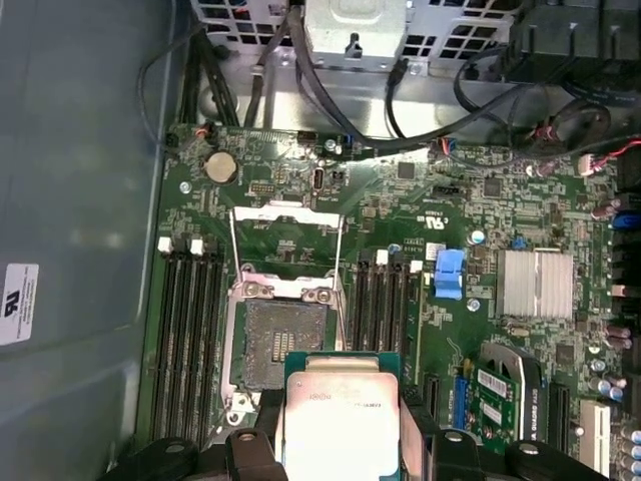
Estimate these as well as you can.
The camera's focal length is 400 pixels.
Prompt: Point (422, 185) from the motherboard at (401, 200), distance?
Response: Straight line: 1.7 centimetres.

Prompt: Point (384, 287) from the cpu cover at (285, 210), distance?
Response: Straight line: 8.1 centimetres.

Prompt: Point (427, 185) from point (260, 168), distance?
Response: Straight line: 11.2 centimetres.

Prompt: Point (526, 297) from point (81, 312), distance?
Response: Straight line: 25.1 centimetres.

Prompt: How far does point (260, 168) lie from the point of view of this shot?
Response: Around 26.6 centimetres.

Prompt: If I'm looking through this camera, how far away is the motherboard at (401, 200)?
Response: It's roughly 26.4 centimetres from the lens.

